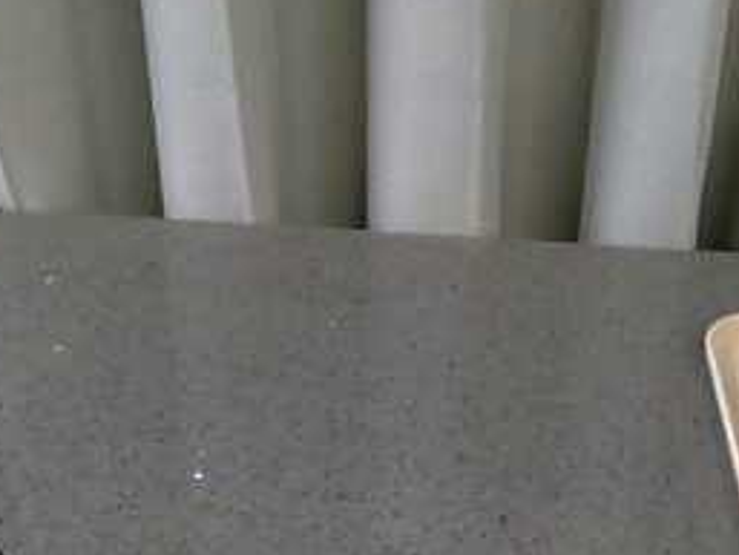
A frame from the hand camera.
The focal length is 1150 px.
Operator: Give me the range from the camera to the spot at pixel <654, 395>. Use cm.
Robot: roughly 55.0 centimetres
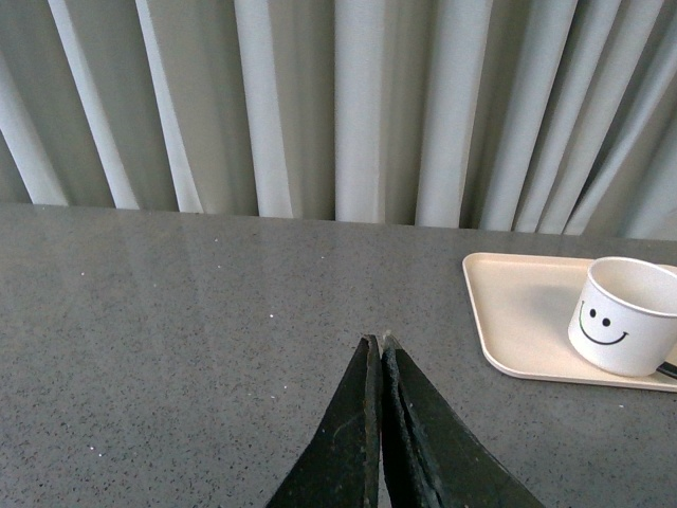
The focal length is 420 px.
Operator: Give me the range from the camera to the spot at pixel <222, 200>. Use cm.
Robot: roughly 71.5 centimetres
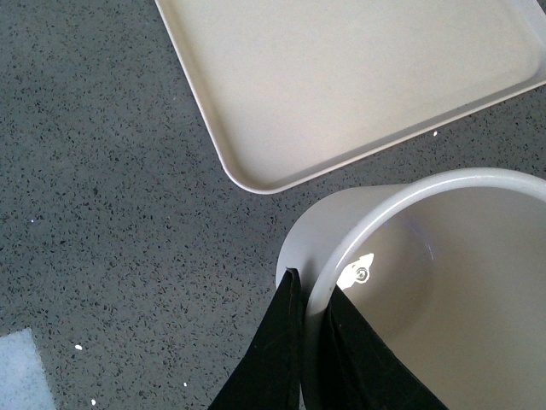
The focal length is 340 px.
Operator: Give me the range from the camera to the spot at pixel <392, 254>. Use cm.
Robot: roughly 17.1 centimetres
